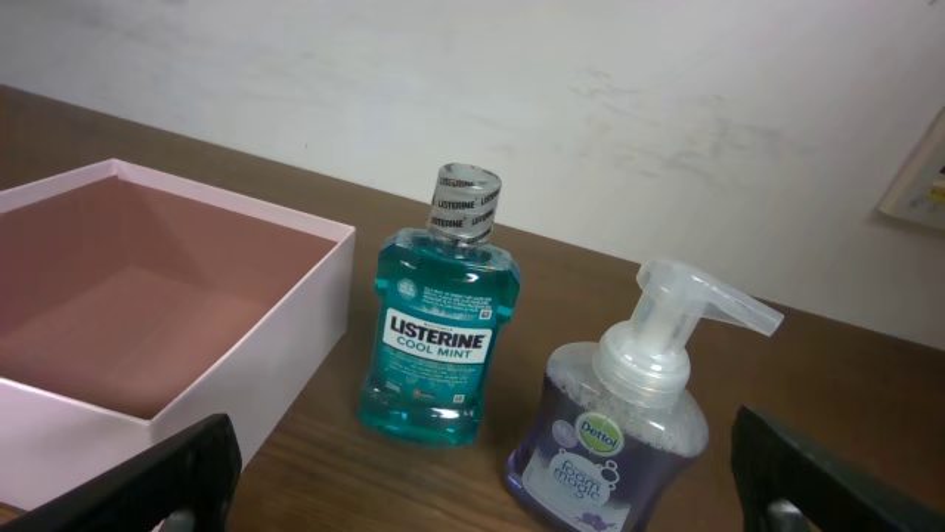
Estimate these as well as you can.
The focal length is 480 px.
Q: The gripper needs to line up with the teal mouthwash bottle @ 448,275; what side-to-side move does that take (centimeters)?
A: Estimate: 1.1 cm to the left.
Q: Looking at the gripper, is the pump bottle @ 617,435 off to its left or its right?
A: I'd say right.
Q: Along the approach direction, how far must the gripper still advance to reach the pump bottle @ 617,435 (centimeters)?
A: Still 9.6 cm.
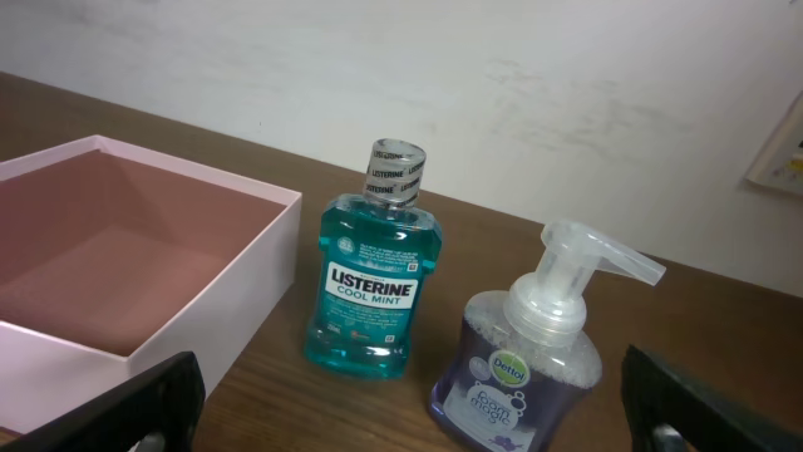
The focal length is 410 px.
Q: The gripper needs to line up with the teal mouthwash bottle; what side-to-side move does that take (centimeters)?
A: Estimate: 1.1 cm to the left.
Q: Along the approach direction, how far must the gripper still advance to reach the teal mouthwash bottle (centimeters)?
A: Still 14.3 cm.
